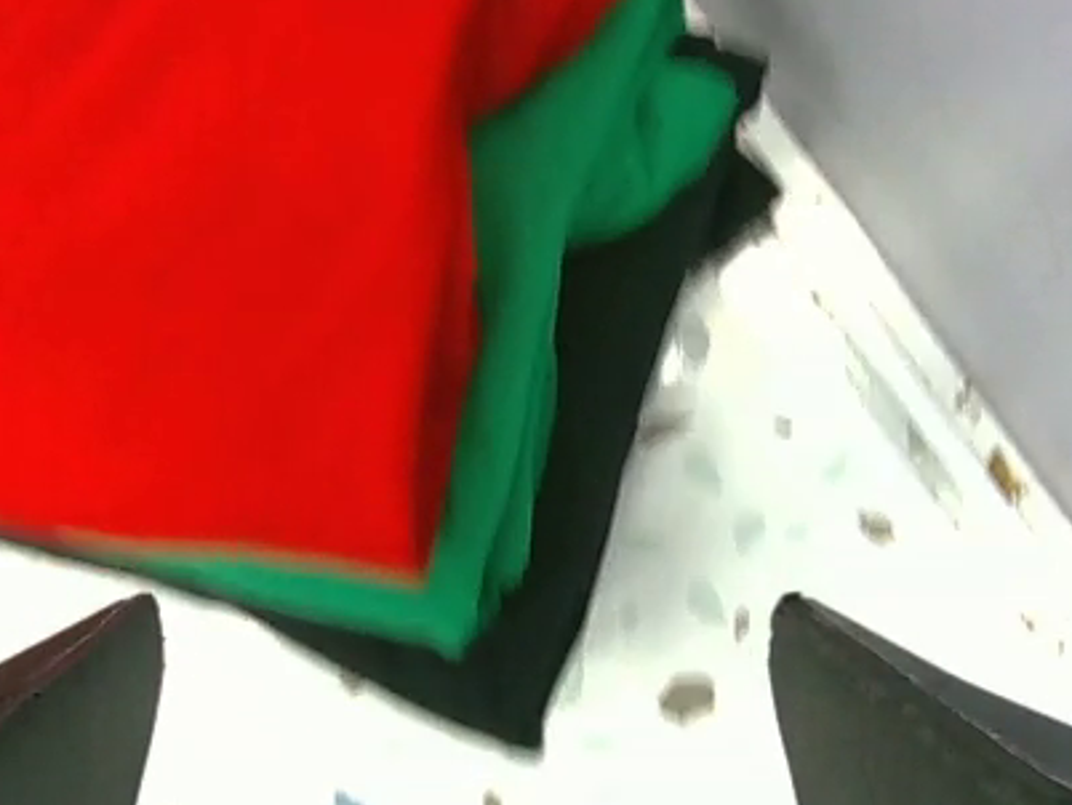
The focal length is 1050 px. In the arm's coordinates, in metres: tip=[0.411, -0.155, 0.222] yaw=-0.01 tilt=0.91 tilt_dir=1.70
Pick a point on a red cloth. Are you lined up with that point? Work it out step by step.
Red cloth: at (105, 257)
Going straight down, the gripper lands at: (564, 575)
Offset right in the image ~ -0.109 m
Offset up in the image ~ 0.081 m
Image right, in the arm's axes = (cos(yaw), sin(yaw)) = (cos(-0.01), sin(-0.01)) = (1.000, -0.010)
Image up, in the arm's axes = (-sin(yaw), cos(yaw)) = (0.010, 1.000)
Move = offset right * image right + offset up * image up = -0.109 * (1.000, -0.010) + 0.081 * (0.010, 1.000) = (-0.108, 0.082) m
Target = tip + move = (0.411, -0.155) + (-0.108, 0.082) = (0.303, -0.073) m
Length of the move = sqrt((-0.108)**2 + 0.082**2) = 0.136 m
Lined up (within 0.02 m)? 0.136 >= 0.02, so no
